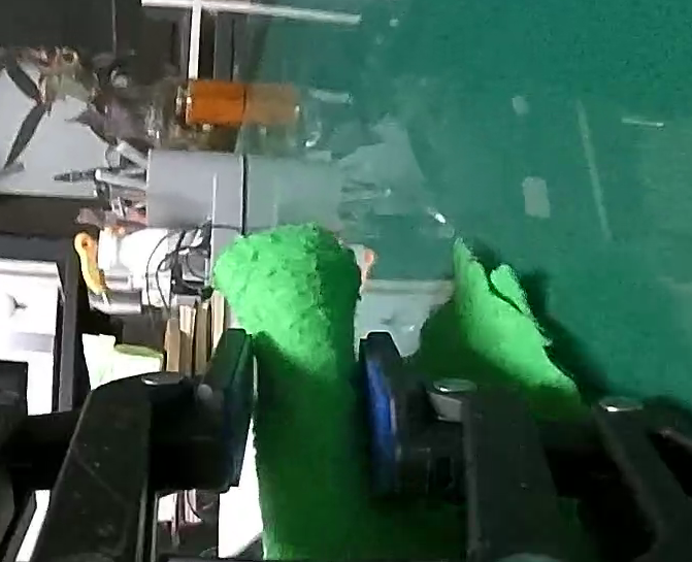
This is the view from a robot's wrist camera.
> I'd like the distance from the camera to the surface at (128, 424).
Approx. 3.4 in.
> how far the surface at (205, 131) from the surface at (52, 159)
Approx. 26.8 in.
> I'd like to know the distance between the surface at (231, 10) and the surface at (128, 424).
Approx. 60.9 in.
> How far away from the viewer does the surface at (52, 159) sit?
Approx. 52.1 in.
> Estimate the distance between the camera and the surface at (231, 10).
Approx. 59.3 in.
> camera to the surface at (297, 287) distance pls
Approx. 5.8 in.
